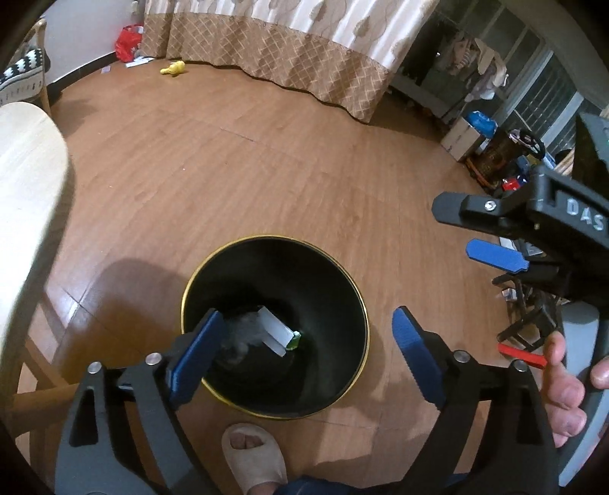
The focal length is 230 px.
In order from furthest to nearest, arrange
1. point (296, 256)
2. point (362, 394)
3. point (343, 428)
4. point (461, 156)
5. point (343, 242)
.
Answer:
point (461, 156), point (343, 242), point (362, 394), point (343, 428), point (296, 256)

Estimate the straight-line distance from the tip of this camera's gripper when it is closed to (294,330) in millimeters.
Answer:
372

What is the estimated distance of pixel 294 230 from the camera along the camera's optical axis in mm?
672

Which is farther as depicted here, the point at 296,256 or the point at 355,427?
the point at 355,427

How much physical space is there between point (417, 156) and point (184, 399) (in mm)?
1684

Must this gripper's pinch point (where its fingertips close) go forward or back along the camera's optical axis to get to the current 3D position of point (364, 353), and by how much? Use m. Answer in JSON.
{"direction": "forward", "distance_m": 0.139}

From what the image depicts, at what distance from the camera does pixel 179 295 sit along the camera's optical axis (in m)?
0.462

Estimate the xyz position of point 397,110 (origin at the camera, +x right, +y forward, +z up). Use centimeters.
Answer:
(92.5, 191.9, 136.1)

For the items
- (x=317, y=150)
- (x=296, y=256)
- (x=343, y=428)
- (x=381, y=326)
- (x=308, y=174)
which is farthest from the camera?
(x=317, y=150)

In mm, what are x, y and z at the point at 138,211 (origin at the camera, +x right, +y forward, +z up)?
(-459, 519, 97)

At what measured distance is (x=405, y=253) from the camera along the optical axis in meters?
0.800

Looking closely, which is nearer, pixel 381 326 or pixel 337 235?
pixel 381 326

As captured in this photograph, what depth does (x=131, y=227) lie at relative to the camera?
48.9cm

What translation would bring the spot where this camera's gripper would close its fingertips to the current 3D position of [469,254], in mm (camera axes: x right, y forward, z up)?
(138, 31, 28)

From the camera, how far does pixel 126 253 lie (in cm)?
45.4

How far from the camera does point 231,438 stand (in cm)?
32.3

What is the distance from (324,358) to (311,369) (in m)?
0.042

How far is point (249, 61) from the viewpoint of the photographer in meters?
1.131

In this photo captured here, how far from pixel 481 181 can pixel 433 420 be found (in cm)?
216.3

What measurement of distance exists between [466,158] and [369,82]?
147.0cm

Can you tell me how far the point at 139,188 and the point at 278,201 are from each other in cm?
43.8

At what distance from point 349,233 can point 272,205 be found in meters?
0.261

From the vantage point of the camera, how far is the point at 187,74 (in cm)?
103.0

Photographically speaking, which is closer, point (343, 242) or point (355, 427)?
point (355, 427)

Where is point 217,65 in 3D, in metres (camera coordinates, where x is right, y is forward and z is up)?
(-0.611, 1.180, 1.259)

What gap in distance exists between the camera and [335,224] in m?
0.743

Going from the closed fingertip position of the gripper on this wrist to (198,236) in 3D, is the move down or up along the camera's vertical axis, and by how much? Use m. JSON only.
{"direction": "up", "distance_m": 0.061}
